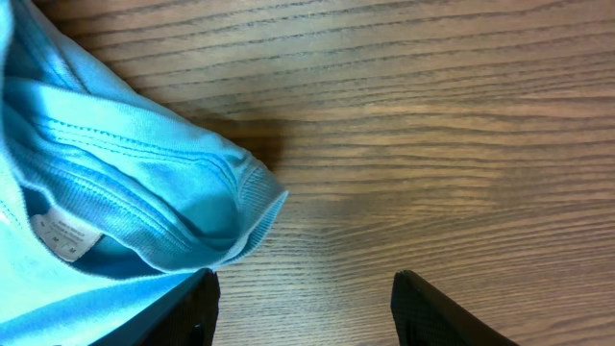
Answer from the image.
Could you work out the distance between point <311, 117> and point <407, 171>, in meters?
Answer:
0.067
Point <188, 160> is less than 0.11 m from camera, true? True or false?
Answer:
False.
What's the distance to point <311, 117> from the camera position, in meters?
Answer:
0.176
